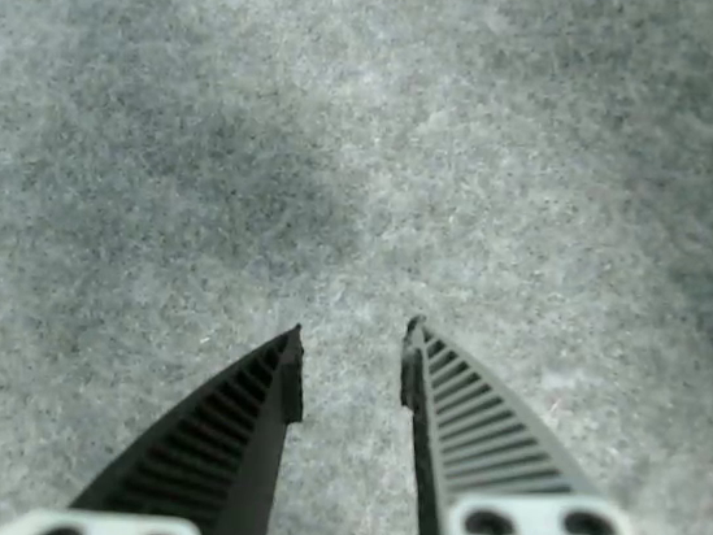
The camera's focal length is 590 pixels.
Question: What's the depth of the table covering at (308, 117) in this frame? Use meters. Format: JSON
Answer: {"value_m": 0.168}

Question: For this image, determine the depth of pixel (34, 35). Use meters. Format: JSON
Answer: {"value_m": 0.175}

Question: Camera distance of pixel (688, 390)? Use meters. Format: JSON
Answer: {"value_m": 0.159}

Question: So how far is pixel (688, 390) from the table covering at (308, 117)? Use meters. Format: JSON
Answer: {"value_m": 0.127}

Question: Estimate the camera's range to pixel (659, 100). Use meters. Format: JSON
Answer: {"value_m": 0.161}

